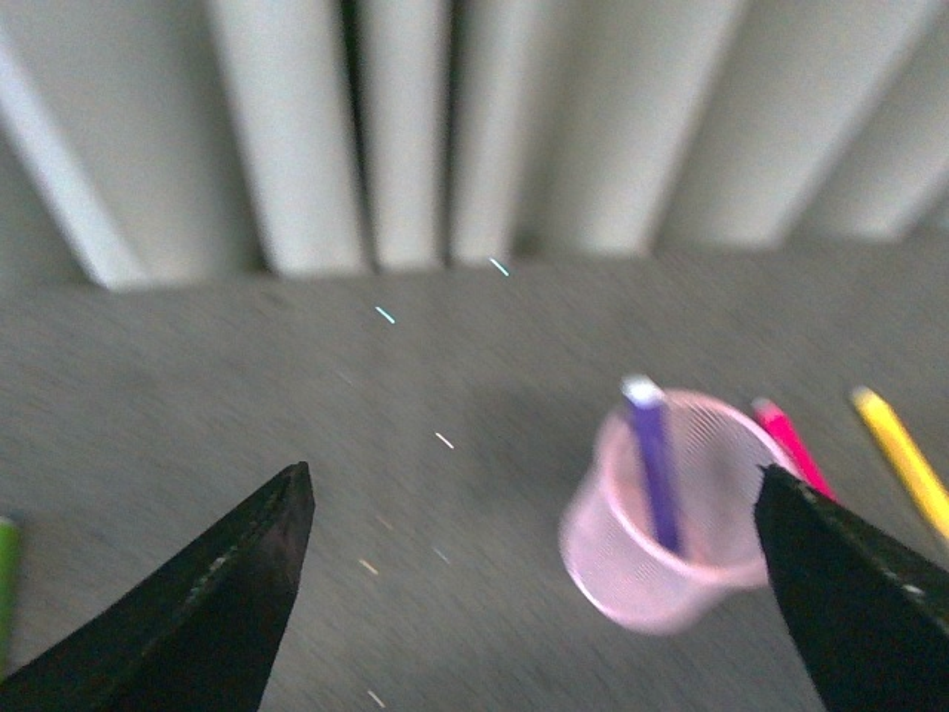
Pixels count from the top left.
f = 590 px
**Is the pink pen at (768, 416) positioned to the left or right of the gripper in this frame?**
Right.

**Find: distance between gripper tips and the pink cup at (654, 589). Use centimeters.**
It's 18.9 cm.

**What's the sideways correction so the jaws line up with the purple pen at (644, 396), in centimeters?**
Something like 6.5 cm right.

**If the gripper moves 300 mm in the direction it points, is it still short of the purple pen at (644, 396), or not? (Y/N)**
N

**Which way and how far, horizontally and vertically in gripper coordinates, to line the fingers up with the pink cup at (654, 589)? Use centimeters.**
In gripper coordinates, pointing the fingers straight at the pink cup at (654, 589) calls for a shift of 7.1 cm right and 14.6 cm down.

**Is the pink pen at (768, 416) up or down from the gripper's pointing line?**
In the gripper's own frame, the vertical direction toward the pink pen at (768, 416) is down.

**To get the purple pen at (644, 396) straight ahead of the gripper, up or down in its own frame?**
To aim directly at the purple pen at (644, 396), the end effector must shift, in its own frame, down.

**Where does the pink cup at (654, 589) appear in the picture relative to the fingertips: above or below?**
The pink cup at (654, 589) appears below the fingertips in the picture.

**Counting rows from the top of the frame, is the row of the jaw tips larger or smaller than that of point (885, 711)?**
The row number is smaller for the jaw tips.

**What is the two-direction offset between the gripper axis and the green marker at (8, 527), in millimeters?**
Move the gripper 255 mm left and 160 mm down.

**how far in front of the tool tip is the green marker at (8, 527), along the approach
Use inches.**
About 5.8 in, forward only.

